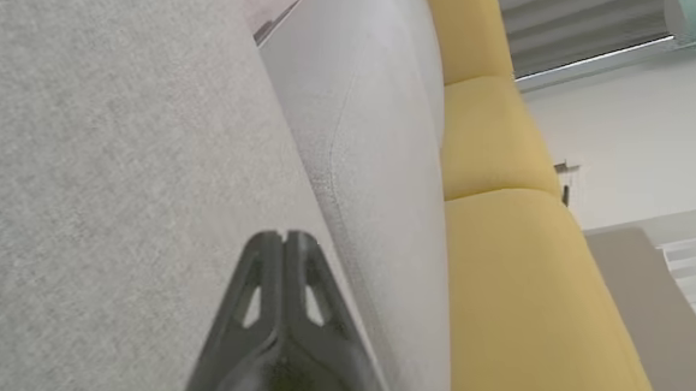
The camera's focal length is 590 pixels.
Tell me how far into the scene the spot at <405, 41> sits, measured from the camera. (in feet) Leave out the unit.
4.4
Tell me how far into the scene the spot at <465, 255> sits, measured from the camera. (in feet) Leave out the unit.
4.8
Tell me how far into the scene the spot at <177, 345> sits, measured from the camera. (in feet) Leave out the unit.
0.7
